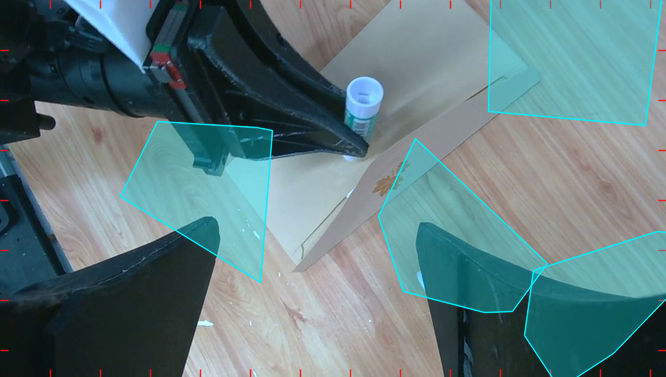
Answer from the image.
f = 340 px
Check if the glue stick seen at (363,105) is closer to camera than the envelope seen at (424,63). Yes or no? yes
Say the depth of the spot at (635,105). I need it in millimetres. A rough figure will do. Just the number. 205
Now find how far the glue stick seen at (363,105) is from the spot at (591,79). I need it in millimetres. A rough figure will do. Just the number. 154
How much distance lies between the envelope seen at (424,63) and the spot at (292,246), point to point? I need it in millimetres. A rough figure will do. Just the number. 173
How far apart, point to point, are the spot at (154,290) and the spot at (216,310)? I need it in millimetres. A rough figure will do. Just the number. 231
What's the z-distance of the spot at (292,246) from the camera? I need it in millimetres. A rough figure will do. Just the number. 278
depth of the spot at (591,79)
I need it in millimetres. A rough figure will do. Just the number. 211
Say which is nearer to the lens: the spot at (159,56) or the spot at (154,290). spot at (154,290)
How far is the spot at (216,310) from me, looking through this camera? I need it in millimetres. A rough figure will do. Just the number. 305
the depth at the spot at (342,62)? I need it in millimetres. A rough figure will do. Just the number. 257
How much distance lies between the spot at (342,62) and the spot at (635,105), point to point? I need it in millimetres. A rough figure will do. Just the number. 191
